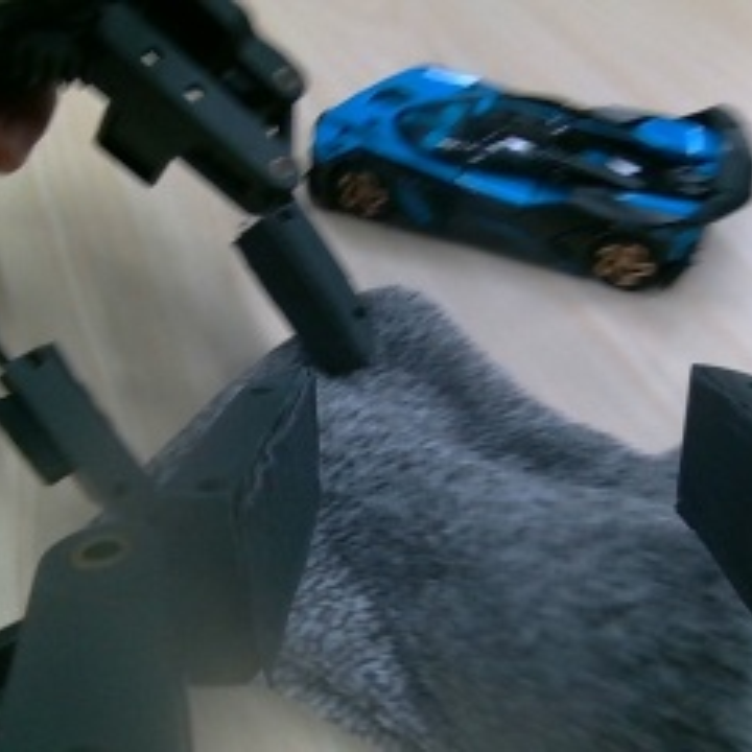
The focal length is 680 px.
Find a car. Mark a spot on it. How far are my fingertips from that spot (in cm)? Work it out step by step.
Where the fingertips would meet: at (494, 415), depth: about 11.2 cm
Car: at (531, 148), depth: about 21.9 cm
Ahead = object depth - fingertip depth = 21.9 - 11.2 = 10.7 cm
Right of the fingertips: about 2.0 cm
Down from the fingertips: about -7.9 cm
Distance = sqrt(ahead^2 + right^2 + down^2) = sqrt(10.7^2 + 2.0^2 + (-7.9)^2) = 13.4 cm
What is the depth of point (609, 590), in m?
0.097
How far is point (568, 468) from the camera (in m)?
0.146
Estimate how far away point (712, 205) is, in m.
0.203
